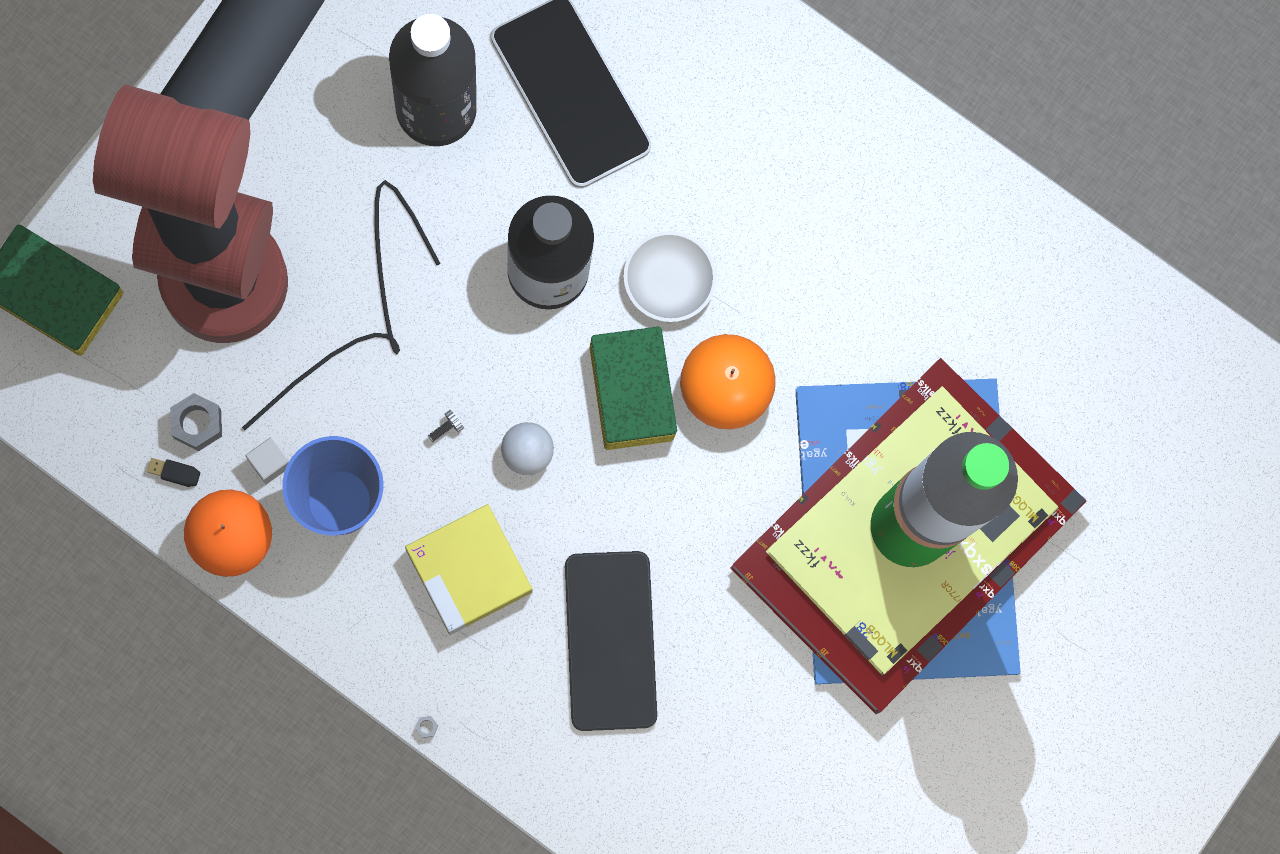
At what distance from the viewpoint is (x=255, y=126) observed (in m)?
1.98

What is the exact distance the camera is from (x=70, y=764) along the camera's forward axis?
2776 millimetres

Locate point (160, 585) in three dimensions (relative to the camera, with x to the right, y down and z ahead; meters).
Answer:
(-0.569, 0.188, 2.820)

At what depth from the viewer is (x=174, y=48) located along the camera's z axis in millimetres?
1988

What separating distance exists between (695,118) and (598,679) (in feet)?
1.57

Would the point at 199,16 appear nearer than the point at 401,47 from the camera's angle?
No

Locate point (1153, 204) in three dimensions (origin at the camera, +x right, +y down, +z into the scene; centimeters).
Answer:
(64.4, -27.9, 298.2)

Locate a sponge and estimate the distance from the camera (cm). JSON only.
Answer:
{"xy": [633, 388], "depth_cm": 191.8}

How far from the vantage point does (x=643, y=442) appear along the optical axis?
1934 mm

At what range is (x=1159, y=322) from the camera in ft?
6.55

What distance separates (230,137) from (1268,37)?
1823 millimetres

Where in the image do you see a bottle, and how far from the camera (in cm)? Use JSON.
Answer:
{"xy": [958, 488], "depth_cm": 164.1}

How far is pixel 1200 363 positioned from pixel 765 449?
1.231 feet

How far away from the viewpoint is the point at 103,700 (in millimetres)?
2792

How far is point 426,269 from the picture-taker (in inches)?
77.41

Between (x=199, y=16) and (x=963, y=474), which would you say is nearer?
(x=963, y=474)

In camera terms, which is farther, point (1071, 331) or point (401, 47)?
point (1071, 331)

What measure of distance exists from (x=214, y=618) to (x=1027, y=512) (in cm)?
123.0

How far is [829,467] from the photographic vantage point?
6.381 ft
